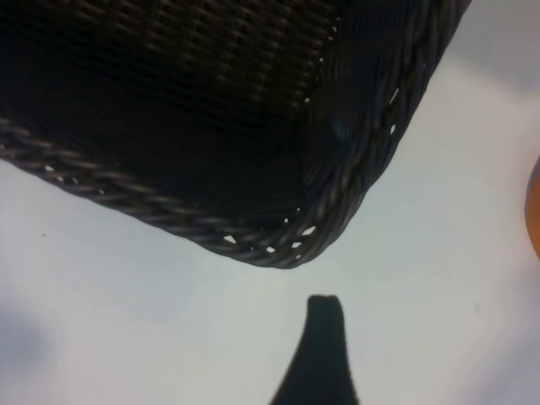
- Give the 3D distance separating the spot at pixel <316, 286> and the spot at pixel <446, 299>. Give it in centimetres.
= 8.4
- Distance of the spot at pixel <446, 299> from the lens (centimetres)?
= 28.3
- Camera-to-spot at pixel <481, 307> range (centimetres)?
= 28.1
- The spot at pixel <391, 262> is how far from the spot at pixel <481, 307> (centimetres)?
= 6.2
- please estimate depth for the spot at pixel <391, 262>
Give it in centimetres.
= 28.7
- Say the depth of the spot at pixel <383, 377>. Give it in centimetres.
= 29.3
